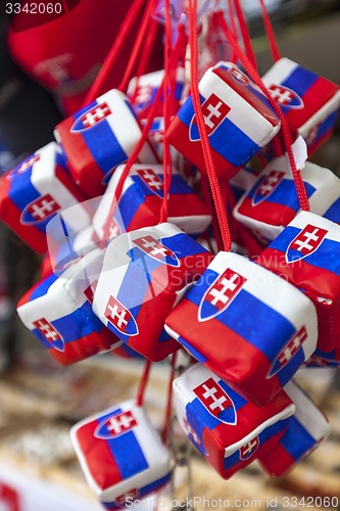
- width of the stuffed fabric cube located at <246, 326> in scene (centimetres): 6.0
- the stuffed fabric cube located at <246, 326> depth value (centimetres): 35.4
